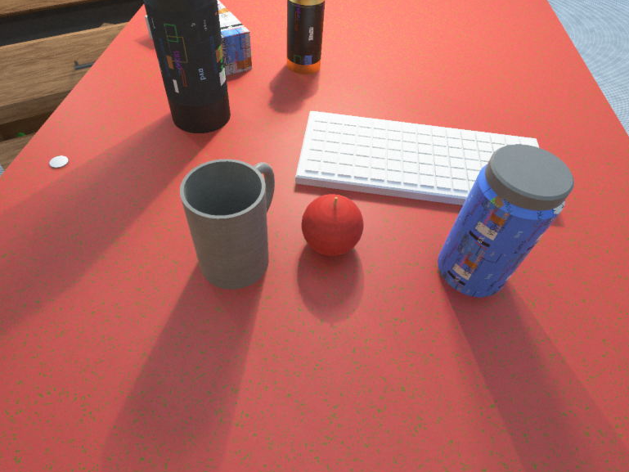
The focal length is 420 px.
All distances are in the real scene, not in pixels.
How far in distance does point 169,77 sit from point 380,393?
0.407 metres

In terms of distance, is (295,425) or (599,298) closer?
(295,425)

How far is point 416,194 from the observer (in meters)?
0.476

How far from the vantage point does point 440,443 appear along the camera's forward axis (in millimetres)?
320

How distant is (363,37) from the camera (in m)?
0.725

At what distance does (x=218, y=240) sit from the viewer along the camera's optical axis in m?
0.337

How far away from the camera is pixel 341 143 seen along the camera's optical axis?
20.40 inches

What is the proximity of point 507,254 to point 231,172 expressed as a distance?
9.62 inches

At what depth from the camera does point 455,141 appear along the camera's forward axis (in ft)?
1.738

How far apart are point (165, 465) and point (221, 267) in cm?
15.5

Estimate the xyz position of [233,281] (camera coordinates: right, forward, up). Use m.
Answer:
(-0.075, 0.385, -0.042)

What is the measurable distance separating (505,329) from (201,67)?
419mm

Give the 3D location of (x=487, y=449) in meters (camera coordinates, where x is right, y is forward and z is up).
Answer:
(0.133, 0.320, -0.164)

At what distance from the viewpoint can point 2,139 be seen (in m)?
1.482

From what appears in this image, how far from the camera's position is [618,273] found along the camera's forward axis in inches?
17.07

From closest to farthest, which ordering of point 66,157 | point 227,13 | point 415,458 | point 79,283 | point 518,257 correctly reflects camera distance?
point 415,458 → point 518,257 → point 79,283 → point 66,157 → point 227,13
